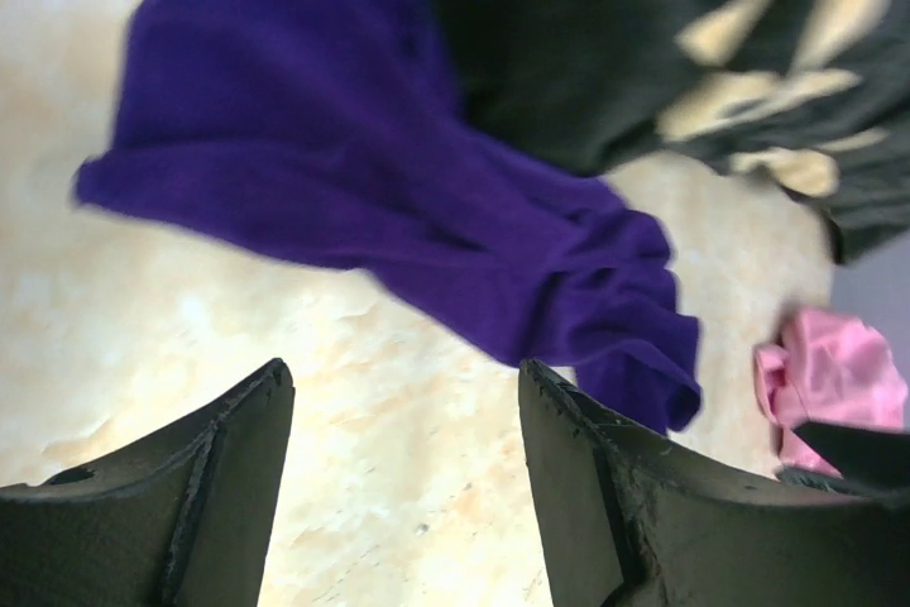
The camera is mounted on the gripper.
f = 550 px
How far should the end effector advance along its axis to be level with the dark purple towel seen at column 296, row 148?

Approx. 0.145 m.

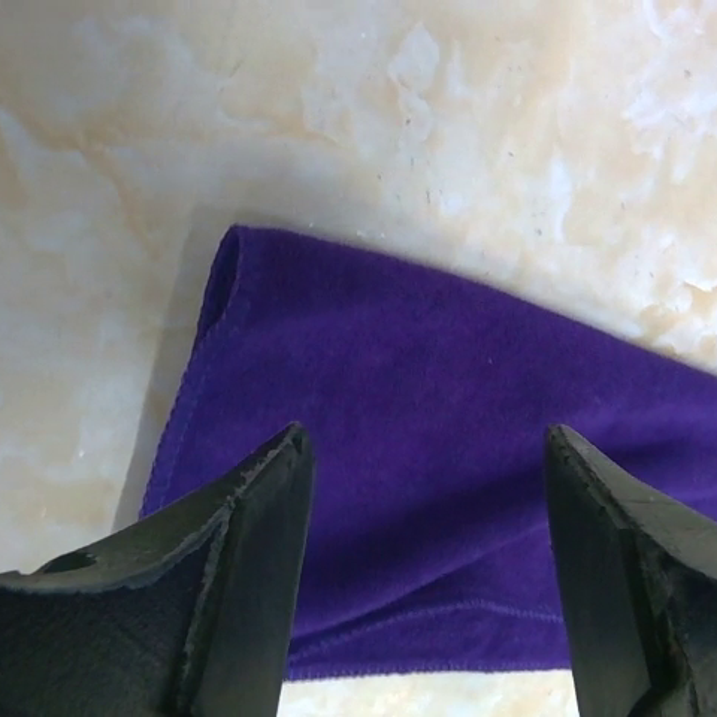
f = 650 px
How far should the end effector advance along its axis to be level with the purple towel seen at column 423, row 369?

Approx. 0.048 m.

